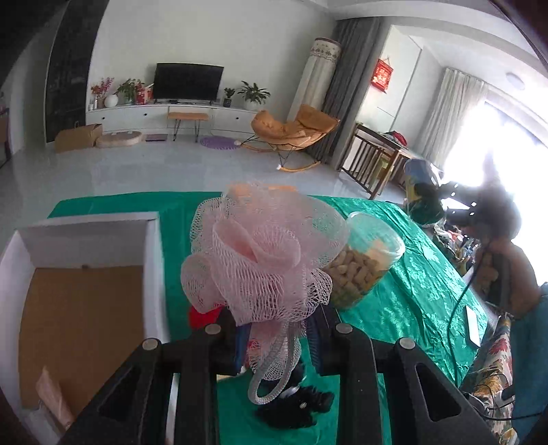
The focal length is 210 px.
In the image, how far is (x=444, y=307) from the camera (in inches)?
18.63

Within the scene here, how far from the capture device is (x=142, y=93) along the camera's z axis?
176.5 cm

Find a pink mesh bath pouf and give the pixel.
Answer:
[260,253]

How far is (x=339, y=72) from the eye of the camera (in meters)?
2.112

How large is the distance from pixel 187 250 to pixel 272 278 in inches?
13.81

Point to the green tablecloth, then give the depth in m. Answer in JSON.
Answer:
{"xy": [411, 294], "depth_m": 0.471}

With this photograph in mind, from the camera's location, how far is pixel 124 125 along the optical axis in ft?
6.155

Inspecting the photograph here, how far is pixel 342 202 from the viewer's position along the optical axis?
2.492 feet

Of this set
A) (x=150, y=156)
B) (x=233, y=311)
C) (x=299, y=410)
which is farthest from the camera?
(x=150, y=156)

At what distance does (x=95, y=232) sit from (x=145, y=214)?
0.318ft

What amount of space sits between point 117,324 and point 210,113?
2713 millimetres

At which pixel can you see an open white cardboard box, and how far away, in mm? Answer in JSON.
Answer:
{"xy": [151, 267], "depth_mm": 245}

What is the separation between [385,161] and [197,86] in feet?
8.250

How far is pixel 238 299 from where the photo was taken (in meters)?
0.090

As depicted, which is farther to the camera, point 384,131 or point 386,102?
point 384,131

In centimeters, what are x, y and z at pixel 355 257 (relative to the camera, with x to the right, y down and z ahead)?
(13.2, 3.8, 33.9)

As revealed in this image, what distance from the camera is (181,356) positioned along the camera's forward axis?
6.3 centimetres

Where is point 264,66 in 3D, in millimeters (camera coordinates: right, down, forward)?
(-166, -2265, 2171)

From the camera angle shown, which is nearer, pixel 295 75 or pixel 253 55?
pixel 253 55

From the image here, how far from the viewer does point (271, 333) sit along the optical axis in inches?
4.03
